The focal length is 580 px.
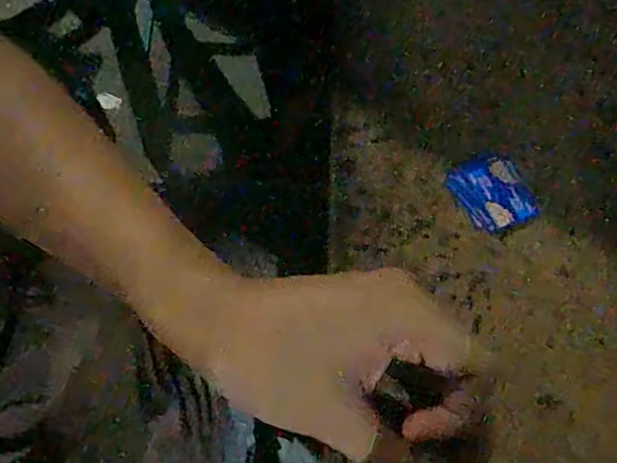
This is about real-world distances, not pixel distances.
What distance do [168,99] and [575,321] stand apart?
322mm

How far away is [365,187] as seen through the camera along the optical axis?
1.399 ft

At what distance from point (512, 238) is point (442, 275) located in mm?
56

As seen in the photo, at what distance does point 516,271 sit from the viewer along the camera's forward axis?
39.6 centimetres

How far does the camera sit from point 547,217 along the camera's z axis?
15.61 inches

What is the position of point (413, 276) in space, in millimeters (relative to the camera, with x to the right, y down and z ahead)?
(76, 33, 415)

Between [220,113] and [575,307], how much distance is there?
285 millimetres

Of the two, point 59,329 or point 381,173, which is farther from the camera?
point 381,173

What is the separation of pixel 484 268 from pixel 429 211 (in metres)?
0.056

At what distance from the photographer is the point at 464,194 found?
16.25 inches

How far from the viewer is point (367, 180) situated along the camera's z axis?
42.7 centimetres

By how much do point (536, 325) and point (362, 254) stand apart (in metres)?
0.131

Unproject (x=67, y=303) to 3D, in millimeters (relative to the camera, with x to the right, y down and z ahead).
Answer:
(-124, 37, 306)

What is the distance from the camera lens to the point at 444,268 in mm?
409

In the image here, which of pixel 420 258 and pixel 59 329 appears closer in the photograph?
pixel 59 329

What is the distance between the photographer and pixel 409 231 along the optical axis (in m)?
0.418

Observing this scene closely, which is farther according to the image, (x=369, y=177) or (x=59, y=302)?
(x=369, y=177)

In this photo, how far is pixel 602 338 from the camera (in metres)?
0.374

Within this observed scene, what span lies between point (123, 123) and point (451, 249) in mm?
250

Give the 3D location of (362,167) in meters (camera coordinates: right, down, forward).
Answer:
(0.040, -0.048, 0.429)

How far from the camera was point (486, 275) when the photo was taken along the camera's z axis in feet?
1.312
